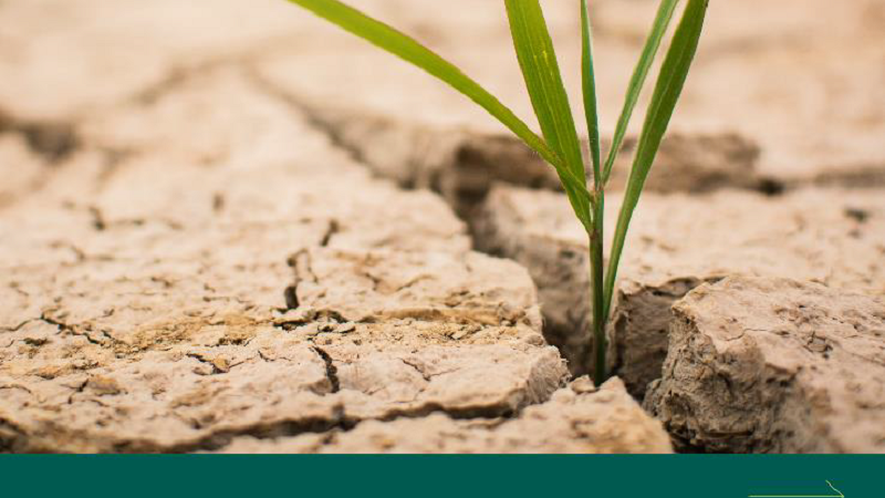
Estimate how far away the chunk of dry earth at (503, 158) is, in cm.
91.9
